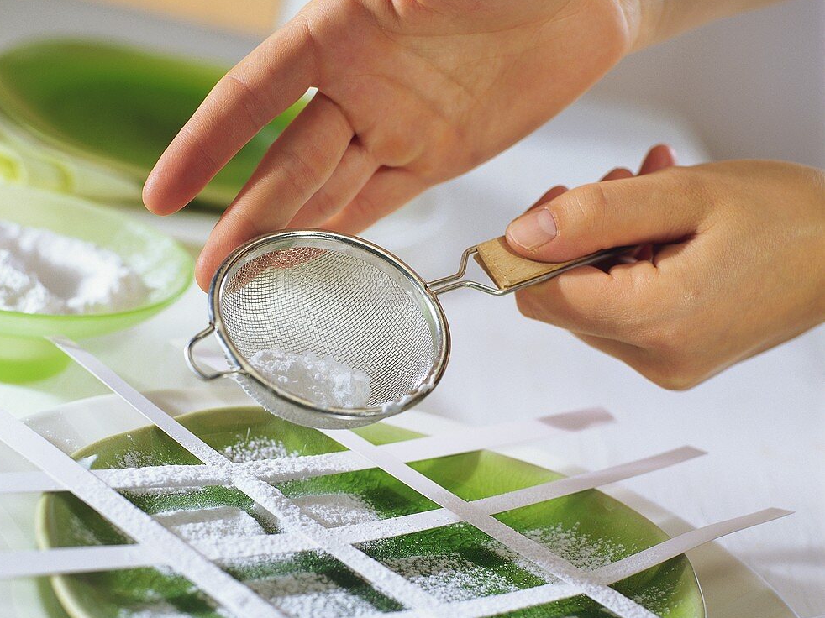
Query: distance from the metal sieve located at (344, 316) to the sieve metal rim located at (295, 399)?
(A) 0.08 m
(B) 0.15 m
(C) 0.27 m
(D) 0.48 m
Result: A
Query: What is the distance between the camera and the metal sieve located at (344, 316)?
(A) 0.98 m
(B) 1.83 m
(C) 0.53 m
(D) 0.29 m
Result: C
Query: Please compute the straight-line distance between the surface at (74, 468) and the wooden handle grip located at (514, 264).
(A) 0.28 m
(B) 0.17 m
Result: B
